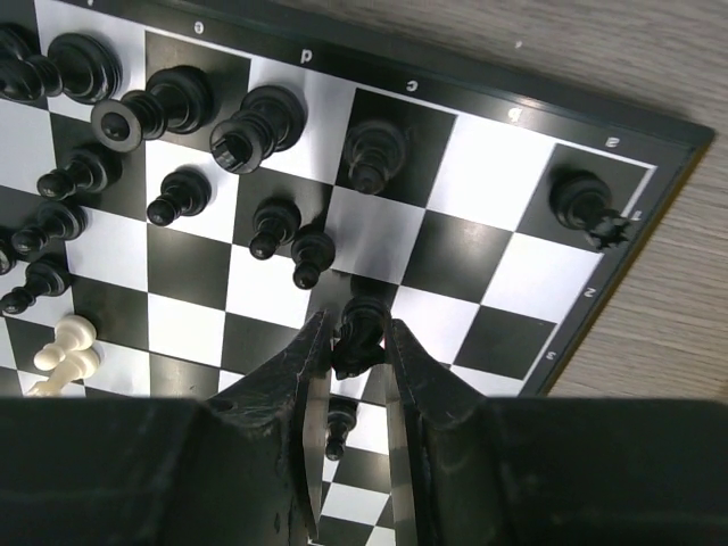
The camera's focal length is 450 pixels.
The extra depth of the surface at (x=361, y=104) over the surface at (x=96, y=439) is 101 mm.
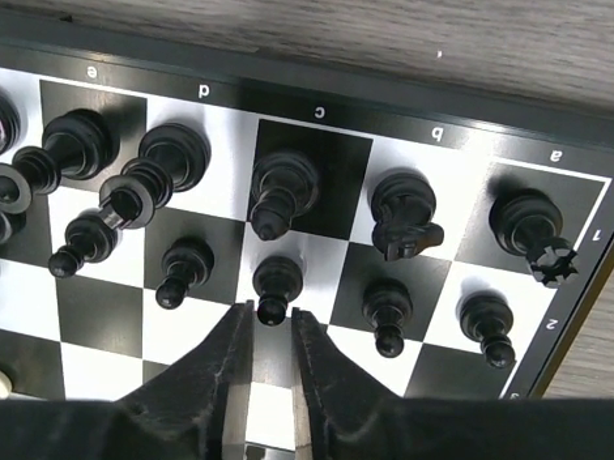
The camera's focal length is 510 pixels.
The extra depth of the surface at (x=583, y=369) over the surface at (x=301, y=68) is 51 mm.
